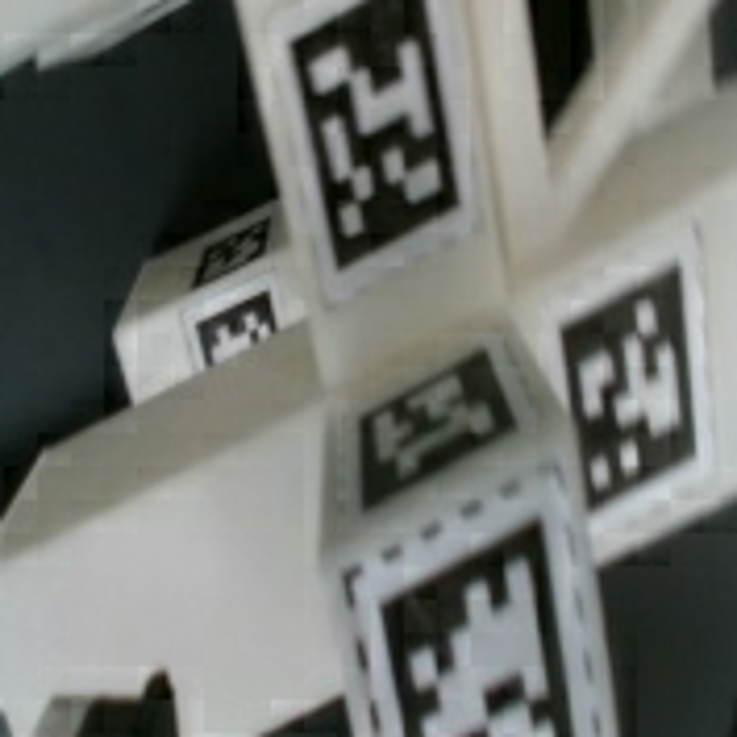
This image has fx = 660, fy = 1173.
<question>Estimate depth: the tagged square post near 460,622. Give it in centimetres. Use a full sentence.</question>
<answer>In this image, the depth of the tagged square post near 460,622 is roughly 7.6 cm.</answer>
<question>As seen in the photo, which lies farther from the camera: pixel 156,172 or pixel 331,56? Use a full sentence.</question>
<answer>Between pixel 156,172 and pixel 331,56, the one lying at greater depth is pixel 156,172.</answer>
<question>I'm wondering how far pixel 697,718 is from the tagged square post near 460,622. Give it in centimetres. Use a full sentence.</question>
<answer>A string stretched from the tagged square post near 460,622 to pixel 697,718 would measure 19.2 cm.</answer>
